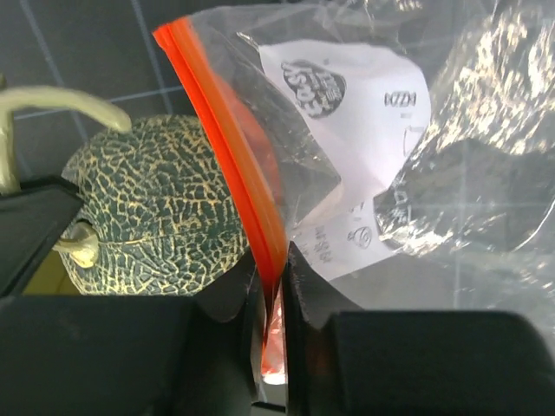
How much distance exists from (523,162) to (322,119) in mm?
129

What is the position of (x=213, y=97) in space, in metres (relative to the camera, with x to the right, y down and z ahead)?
(-0.021, -0.035, 0.108)

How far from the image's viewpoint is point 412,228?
0.831 feet

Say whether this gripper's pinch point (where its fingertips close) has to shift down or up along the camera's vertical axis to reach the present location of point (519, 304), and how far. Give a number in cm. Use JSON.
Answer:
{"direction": "down", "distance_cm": 5.6}

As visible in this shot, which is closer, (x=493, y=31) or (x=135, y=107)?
(x=493, y=31)

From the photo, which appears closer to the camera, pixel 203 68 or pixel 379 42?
pixel 203 68

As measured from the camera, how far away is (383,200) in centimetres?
24.8

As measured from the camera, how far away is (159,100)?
0.894 ft

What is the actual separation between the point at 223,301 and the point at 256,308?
23 millimetres

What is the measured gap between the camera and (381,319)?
0.034 metres

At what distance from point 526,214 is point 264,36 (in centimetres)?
20.9

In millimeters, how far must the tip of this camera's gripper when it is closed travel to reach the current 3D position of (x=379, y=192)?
113

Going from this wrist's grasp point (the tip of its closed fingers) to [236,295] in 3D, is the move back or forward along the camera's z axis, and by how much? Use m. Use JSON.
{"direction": "back", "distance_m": 0.063}

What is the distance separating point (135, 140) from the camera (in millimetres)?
150

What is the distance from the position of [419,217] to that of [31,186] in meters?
0.232

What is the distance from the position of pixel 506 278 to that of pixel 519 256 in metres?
0.022

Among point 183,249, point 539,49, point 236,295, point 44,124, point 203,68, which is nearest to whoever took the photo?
point 236,295

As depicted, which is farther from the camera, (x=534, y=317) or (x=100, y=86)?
(x=100, y=86)

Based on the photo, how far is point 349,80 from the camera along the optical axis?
8.34 inches

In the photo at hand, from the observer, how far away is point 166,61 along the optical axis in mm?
254

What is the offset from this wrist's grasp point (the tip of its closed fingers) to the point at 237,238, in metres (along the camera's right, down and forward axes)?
(-0.016, -0.004, 0.001)

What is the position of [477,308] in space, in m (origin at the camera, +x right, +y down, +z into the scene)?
(0.160, 0.082, 0.271)

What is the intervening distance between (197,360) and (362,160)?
0.194 metres

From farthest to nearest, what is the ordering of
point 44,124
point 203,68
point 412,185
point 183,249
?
point 44,124, point 412,185, point 183,249, point 203,68

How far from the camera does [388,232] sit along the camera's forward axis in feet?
0.844

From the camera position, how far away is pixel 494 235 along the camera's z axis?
0.238 metres

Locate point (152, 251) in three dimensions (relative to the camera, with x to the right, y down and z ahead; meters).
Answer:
(-0.054, 0.019, 0.144)
